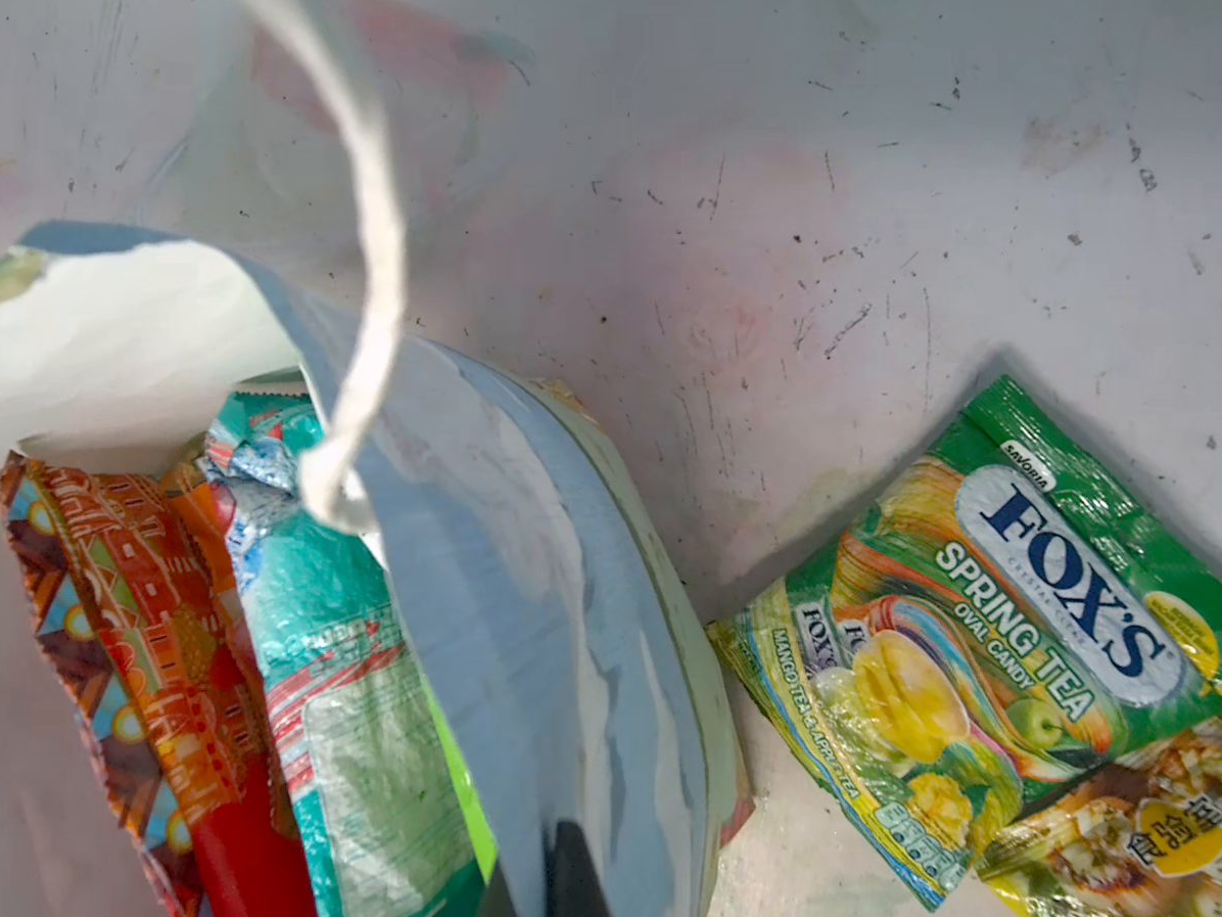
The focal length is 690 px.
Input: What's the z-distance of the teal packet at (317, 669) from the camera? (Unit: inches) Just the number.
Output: 6.1
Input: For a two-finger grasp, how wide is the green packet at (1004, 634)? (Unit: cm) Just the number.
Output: 15.6
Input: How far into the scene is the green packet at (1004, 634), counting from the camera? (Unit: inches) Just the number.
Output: 10.2
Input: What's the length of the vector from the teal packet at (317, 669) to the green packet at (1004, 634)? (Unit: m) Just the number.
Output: 0.250
